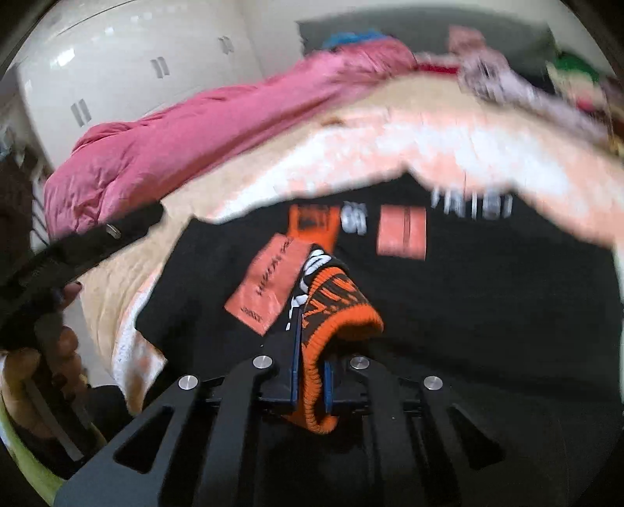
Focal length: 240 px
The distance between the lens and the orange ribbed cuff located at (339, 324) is 0.09 metres.
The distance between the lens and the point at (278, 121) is 0.56 metres.
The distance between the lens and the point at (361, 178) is 0.30 metres.
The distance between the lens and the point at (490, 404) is 0.09 metres.
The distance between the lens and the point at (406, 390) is 0.07 metres.
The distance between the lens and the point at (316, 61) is 1.07 metres.
